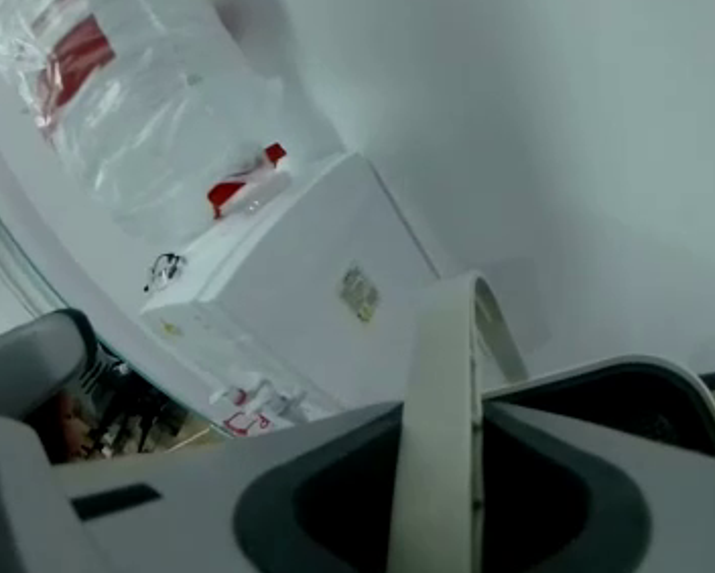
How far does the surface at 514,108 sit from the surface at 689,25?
About 20.3 cm
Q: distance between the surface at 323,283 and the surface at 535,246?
About 28.5 cm
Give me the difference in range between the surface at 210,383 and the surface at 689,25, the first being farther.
About 37.1 cm
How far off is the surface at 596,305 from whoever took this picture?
About 39.7 cm
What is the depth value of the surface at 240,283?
About 27.0 cm
